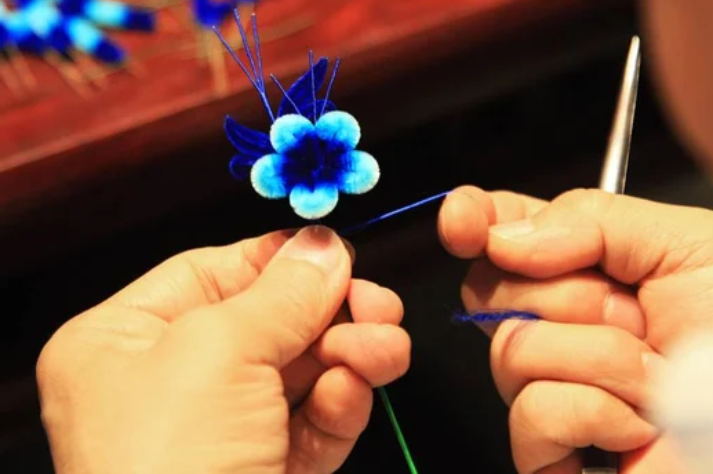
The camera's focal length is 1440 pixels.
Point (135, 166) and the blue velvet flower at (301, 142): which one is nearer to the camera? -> The blue velvet flower at (301, 142).
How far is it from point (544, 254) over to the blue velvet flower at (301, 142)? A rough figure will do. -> 8 cm.
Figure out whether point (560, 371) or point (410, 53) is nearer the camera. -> Point (560, 371).
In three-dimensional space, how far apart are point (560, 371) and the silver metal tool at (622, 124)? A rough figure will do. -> 7 cm.
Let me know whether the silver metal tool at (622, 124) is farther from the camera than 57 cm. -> No.
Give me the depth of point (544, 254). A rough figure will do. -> 37 cm.
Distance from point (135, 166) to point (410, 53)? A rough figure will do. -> 10 cm.
